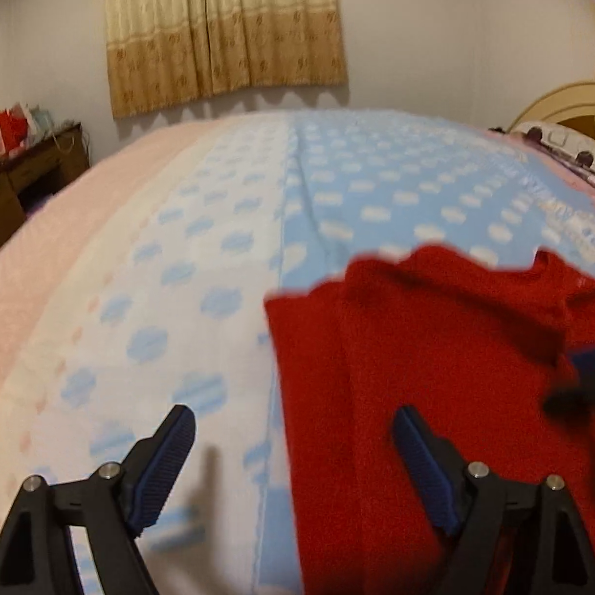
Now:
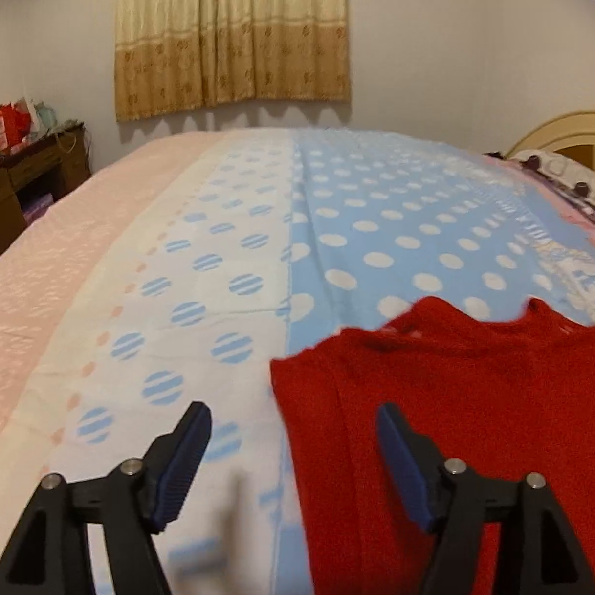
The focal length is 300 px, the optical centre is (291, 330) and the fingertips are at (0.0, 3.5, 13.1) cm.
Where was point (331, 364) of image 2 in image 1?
[329, 305]
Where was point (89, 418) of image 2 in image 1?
[75, 382]
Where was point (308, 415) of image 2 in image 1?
[299, 357]
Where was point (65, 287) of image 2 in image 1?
[58, 266]
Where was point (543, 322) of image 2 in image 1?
[555, 271]
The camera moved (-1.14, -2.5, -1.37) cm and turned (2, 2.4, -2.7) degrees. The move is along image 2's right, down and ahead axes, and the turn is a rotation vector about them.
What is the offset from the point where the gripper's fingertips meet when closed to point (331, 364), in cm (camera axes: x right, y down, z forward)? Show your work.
Same point in image 1: (329, 305)
Lens distortion: small
Without the rotation = (329, 305) rotated by (-2, -2.4, 2.7) degrees = (317, 317)
Shift in y = 317 - 364 = -47 px
Pixels from centre = 317 - 330 = -13 px
Depth = (focal length · move down - pixels from centre · move ahead) / shift = (300 · (-2.5) - (-13) · (-1.37)) / (-47) = (-750 - 17.81) / (-47) = -767.81 / (-47) = 16.3 cm
Right of the camera = (x - centre x) · depth / focal length = (331 - 291) · 16.3 / 300 = 2.2 cm
Down from the camera = (y - centre y) · depth / focal length = (364 - 330) · 16.3 / 300 = 1.8 cm
Offset = (right, down, depth) - fingertips = (2.2, 1.8, 16.3) - (0.0, 3.5, 13.1) = (2.2, -1.7, 3.2) cm
Between the fingers? no
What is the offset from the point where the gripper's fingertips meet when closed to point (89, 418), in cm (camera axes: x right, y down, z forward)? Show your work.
Same point in image 1: (75, 382)
Lens distortion: too large to triangulate
Estimated depth ≈ 15.0 cm
Right of the camera ≈ -12.6 cm
Down from the camera ≈ 5.5 cm
Offset = (right, down, depth) - fingertips = (-12.6, 5.5, 15.0) - (0.0, 3.5, 13.1) = (-12.6, 2.0, 1.9) cm
Between the fingers? no
